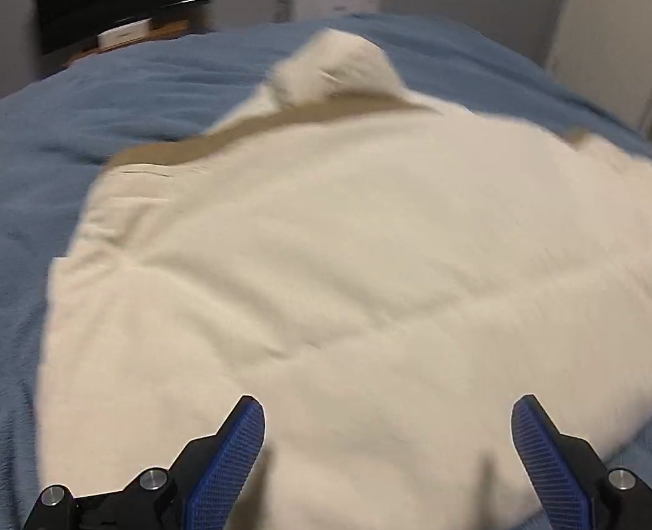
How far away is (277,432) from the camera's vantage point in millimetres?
130

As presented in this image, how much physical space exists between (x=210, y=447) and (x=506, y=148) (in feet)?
0.75

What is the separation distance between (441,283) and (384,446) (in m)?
0.07

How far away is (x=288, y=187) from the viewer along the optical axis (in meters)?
0.20

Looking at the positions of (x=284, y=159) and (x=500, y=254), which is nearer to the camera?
(x=500, y=254)

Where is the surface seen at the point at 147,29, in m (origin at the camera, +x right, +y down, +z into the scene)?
(-0.653, -0.821, 1.065)

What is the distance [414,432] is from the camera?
12.9 centimetres

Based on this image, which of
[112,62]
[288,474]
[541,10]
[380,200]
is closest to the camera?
[288,474]

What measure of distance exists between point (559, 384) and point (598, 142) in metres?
0.34

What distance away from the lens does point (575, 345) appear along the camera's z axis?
14.6cm

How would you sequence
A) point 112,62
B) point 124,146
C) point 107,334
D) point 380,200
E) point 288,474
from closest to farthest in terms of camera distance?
point 288,474, point 107,334, point 380,200, point 124,146, point 112,62

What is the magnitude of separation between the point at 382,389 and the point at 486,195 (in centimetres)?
12.3

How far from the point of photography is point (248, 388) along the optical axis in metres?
0.14

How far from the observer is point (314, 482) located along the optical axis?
0.396 feet

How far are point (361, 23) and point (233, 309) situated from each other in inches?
31.65

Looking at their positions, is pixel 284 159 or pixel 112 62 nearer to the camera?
pixel 284 159

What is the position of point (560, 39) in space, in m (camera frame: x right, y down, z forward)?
(1.388, -1.493, 1.821)

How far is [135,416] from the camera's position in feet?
0.44

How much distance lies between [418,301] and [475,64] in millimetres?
580

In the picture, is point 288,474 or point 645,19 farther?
point 645,19

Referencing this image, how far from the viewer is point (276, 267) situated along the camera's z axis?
0.17 meters

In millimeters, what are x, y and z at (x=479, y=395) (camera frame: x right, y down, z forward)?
(59, 50, 135)

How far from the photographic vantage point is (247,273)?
0.568 ft
